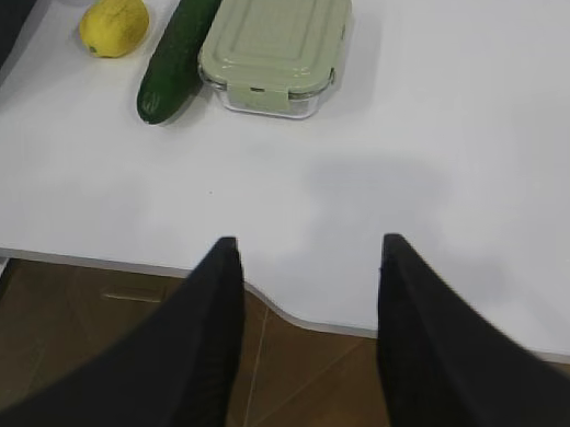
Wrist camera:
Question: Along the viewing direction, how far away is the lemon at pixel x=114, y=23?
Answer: 46.2 cm

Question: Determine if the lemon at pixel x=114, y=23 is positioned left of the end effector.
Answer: yes

